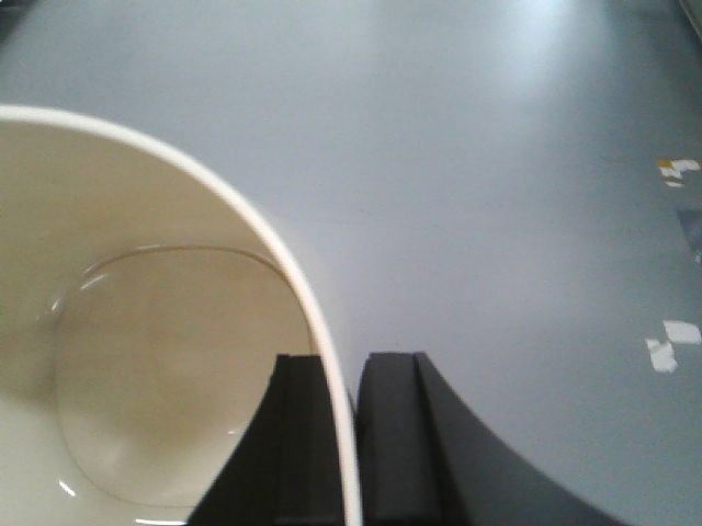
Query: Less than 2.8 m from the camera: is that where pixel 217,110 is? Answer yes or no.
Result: yes
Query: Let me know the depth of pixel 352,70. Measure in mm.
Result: 1796 mm
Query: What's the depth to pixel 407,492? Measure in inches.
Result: 3.2 in
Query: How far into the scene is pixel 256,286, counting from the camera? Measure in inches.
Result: 7.0 in
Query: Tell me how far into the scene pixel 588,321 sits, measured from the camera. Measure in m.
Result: 1.205 m
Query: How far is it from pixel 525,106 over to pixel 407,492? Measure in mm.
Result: 1677 mm
